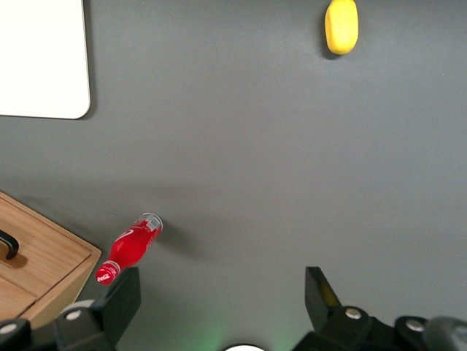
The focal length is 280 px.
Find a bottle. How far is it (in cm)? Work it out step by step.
Pixel: (130, 246)
Endpoints: (117, 238), (138, 260)
Size in the image = sqrt((138 - 117)**2 + (260 - 238)**2) = 30 px
Real size ~ 5.1 cm
Distance from the camera = focal length * real size / size in the image = 280 * 5.1 / 30 = 47.6 cm
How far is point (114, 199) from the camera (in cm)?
56.8
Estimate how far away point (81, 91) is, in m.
0.511
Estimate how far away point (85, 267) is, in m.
0.534
